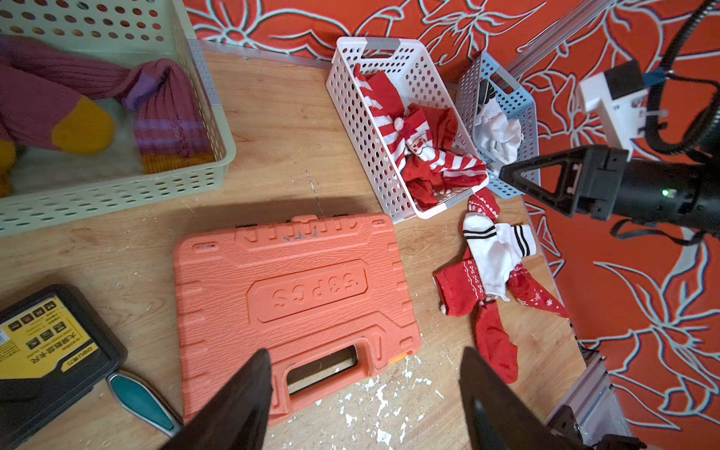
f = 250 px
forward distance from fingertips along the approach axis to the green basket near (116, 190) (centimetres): 15.5
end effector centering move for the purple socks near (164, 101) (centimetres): left by 22.5; up by 6.9
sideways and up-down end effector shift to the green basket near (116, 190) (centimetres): left by 22.8; up by 0.4
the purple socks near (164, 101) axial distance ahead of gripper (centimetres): 24.6
